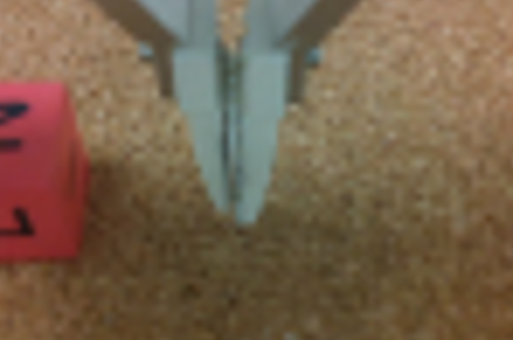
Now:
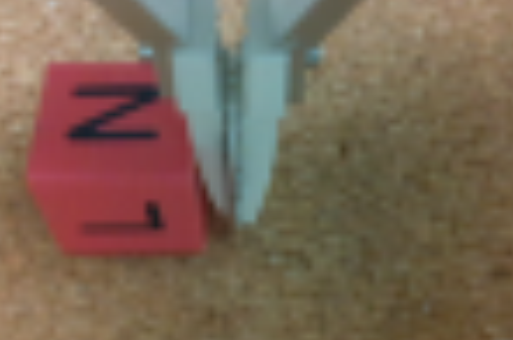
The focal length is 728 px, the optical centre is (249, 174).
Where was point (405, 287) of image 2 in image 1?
[96, 300]
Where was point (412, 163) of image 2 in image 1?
[142, 188]
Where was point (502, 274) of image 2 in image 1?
[190, 292]
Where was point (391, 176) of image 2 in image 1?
[119, 199]
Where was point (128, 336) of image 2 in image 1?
out of view
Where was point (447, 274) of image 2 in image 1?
[139, 290]
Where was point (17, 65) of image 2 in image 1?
out of view
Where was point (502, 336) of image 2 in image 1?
out of view
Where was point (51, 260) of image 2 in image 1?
out of view
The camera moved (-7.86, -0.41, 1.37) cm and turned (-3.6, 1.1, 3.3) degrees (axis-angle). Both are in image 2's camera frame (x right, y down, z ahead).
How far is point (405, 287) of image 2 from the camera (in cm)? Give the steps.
Same point in image 1: (96, 300)
Lens distortion: small
Corrected for the turn = (96, 300) rotated by (3.6, -1.1, -3.3) degrees = (89, 263)
Shift in x = 89 - 405 = -316 px
Pixels from centre = 89 - 249 = -160 px
Depth = (focal length * move right - pixels from centre * move ahead) / shift = (728 * (-7.86) - (-160) * 1.37) / (-316) = (-5722.08 - (-219.2)) / (-316) = -5502.88 / (-316) = 17.4 cm
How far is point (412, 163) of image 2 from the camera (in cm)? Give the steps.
Same point in image 1: (142, 188)
Lens distortion: small
Corrected for the turn = (142, 188) rotated by (3.6, -1.1, -3.3) degrees = (127, 149)
Shift in x = 127 - 412 = -285 px
Pixels from centre = 127 - 249 = -122 px
Depth = (focal length * move right - pixels from centre * move ahead) / shift = (728 * (-7.86) - (-122) * 1.37) / (-285) = (-5722.08 - (-167.14)) / (-285) = -5554.94 / (-285) = 19.5 cm
